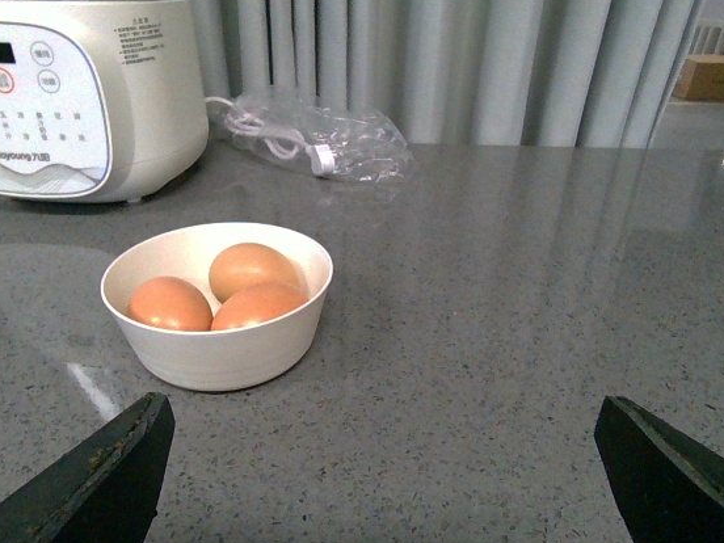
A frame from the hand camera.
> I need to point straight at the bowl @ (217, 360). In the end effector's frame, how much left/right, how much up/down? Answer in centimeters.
It's 6.1 centimeters left and 7.6 centimeters down in the gripper's frame.
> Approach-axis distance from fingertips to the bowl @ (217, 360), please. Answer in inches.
4.5 inches along the approach axis.
